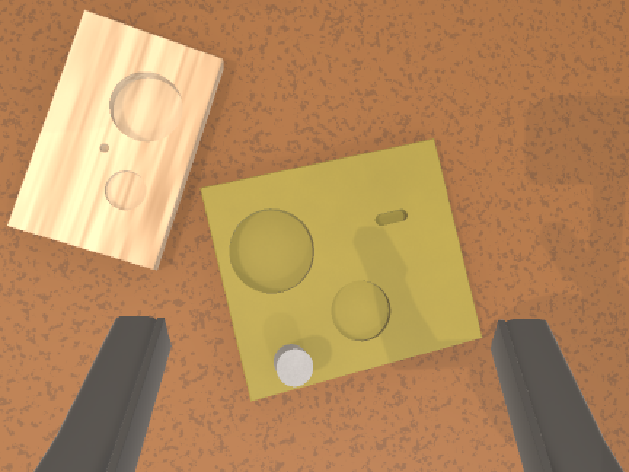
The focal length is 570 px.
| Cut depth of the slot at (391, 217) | 0.2 inches |
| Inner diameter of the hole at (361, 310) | 1.2 inches |
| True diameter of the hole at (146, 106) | 1.3 inches |
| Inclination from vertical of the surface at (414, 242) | 90 deg |
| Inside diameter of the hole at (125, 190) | 0.7 inches |
